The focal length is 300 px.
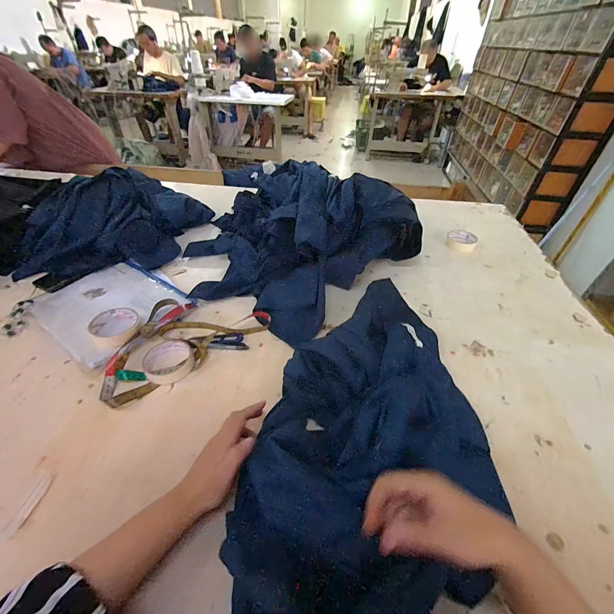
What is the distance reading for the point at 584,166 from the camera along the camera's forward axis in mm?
1698

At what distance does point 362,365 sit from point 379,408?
0.244 ft

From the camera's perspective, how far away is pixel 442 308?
0.66 m

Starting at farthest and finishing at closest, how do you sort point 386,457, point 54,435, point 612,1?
point 612,1, point 54,435, point 386,457

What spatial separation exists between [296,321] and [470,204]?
867mm

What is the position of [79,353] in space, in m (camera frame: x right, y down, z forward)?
(-0.411, 0.084, 0.538)

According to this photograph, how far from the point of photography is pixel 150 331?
22.51 inches

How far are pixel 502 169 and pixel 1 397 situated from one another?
282.5 centimetres

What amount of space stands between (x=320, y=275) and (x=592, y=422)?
514mm

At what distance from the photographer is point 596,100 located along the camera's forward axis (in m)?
1.52

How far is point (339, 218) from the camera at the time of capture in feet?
2.26

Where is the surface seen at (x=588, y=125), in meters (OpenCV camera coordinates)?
(1.509, -0.975, 1.595)

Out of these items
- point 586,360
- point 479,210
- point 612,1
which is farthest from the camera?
point 612,1

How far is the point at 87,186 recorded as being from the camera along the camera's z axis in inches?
32.08

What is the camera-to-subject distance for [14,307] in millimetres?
635

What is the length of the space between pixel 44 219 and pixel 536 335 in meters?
1.19

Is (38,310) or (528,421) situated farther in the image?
(38,310)

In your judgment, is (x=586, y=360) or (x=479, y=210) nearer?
(x=586, y=360)

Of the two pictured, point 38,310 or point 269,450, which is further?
point 38,310

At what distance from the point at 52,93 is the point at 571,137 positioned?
2.61 metres

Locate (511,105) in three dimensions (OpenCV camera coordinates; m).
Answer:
(1.467, -1.440, 2.128)

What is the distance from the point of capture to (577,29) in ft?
5.14

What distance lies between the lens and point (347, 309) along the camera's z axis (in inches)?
26.20
